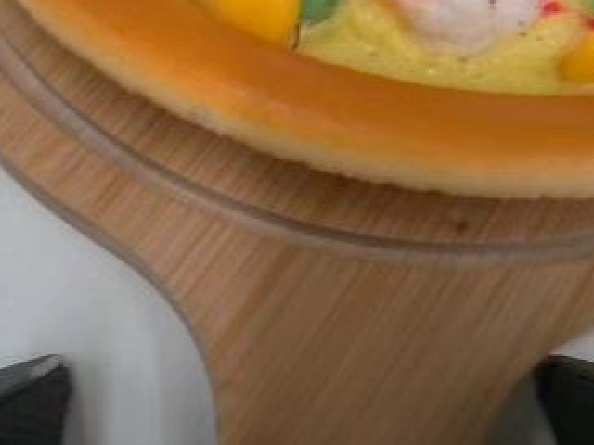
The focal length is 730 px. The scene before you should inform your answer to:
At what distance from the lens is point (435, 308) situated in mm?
98

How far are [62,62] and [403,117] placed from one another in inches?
2.18

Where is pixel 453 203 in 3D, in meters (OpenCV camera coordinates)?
(0.022, -0.002, 0.104)

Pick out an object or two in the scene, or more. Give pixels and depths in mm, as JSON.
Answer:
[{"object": "wooden peel", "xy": [344, 418], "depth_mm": 92}]

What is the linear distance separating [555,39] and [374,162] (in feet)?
0.101

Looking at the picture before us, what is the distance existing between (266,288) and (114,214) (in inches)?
0.98

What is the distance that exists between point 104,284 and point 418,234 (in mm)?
46

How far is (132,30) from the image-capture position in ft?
0.298

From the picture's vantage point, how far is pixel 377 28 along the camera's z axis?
0.319 ft

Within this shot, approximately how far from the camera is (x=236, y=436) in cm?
9.0

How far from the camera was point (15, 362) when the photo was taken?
0.330 ft

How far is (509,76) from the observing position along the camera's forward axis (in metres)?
0.097

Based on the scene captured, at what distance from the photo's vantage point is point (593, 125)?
9.1 cm

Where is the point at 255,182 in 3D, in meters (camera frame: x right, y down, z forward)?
(-0.006, -0.005, 0.104)

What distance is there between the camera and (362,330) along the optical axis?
0.314 ft
